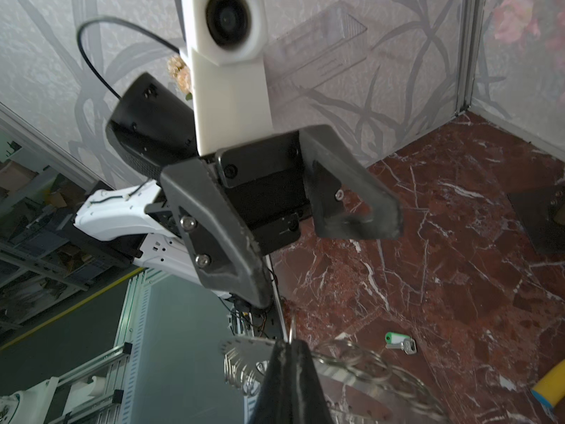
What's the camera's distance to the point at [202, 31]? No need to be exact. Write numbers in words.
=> eleven centimetres
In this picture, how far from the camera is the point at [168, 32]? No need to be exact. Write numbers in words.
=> forty-nine centimetres
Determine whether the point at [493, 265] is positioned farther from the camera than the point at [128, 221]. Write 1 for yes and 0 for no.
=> 1
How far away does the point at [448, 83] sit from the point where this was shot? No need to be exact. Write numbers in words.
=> sixty-nine centimetres
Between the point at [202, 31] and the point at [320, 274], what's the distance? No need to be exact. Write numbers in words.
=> fifty-six centimetres
